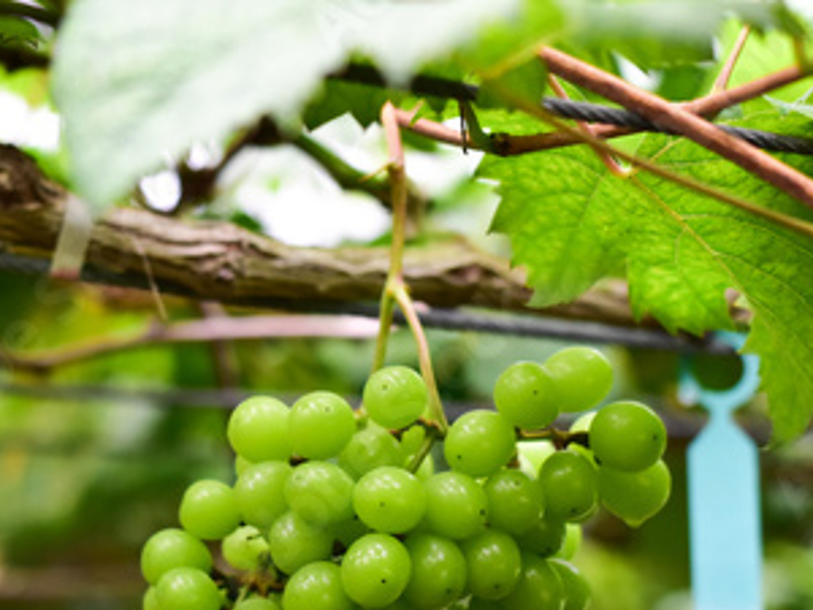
<question>When you look at this picture and think about how far things are from the camera, which would you say is nearer, the hanging label tag @ 724,505 or the green leaf @ 686,258? Answer in a sentence.</question>
<answer>The nearer one is the green leaf.</answer>
<question>the grape stem @ 397,272 further than 0.2 m from cam</question>
<answer>Yep.</answer>
<question>What's the camera's distance to the spot at 743,581? [metres] Tell me briefly.</question>
<answer>Depth: 0.579 m.</answer>
<question>At what distance from the camera does the grape bunch appear? [metres] Tell me briefly.</question>
<answer>Roughly 0.438 m.</answer>
<question>What distance is the spot at 334,261 from the camera at? [metres] Tell me briefly.</question>
<answer>Looks like 0.579 m.</answer>
